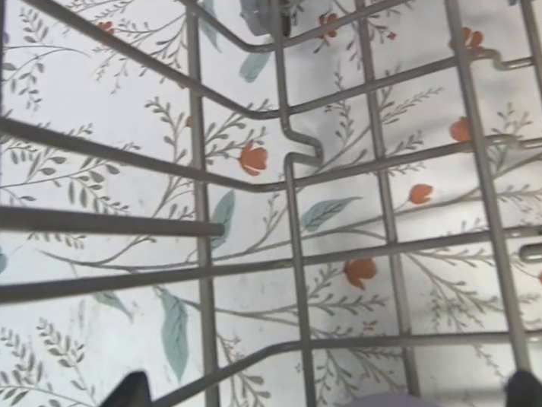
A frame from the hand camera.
I need to know which of pixel <162, 381> and pixel <480, 3> is farther from the camera.
Answer:
Pixel <162, 381>
Range to pixel <333, 337>?
Answer:
23.9 cm
distance from camera to pixel <505, 72>?
Answer:
21.4 cm
Pixel <148, 329> — depth?
Answer:
27.8 cm
How far is pixel <337, 125> from where the picture was taken?
Answer:
24.6 cm
What depth does the camera see pixel <163, 195> at?
Answer:
28.2 cm
